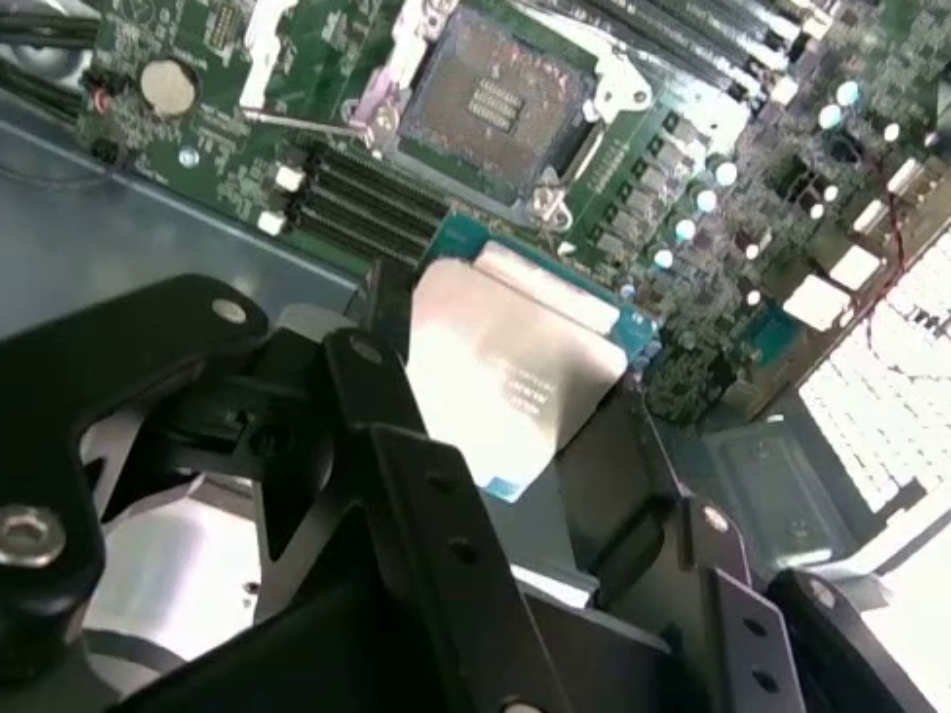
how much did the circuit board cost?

can't tell from the photo

Width across the chip at x=495, y=100, please.

Looks like 2.4 inches.

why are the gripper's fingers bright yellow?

the gripper's fingers are actually black, not yellow.

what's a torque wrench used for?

it tightens bolts or nuts to a specific torque.

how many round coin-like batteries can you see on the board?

just one

